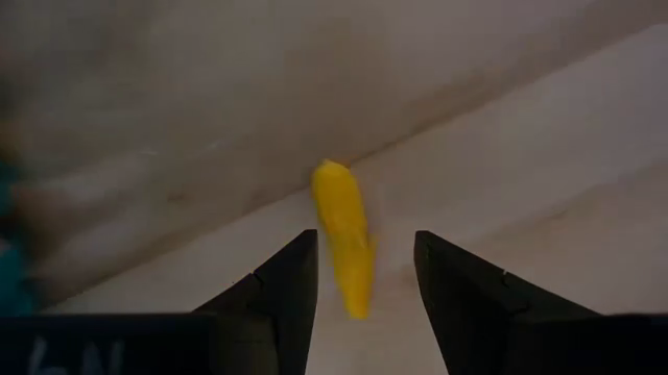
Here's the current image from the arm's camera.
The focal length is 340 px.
I'd like the distance from the camera to the point at (460, 303). A rough figure will do. 0.07 m
I'd like the distance from the camera to the point at (546, 221). A rough figure will do. 0.13 m
I'd like the distance from the camera to the point at (218, 210). A rough figure will do. 0.12 m
I'd like the distance from the camera to the point at (466, 52). A rough figure will do. 0.10 m
